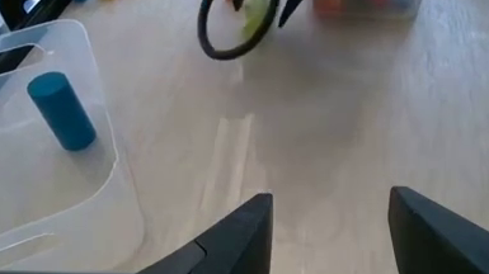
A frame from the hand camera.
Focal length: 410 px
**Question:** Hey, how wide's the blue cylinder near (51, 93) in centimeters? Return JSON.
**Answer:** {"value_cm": 3}

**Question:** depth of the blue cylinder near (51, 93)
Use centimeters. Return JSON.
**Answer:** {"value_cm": 30}

